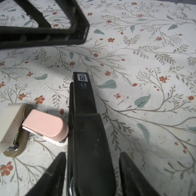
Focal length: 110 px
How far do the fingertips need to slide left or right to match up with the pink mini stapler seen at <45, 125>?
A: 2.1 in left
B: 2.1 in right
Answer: A
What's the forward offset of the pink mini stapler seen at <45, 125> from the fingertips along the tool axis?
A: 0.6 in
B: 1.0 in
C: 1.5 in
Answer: C
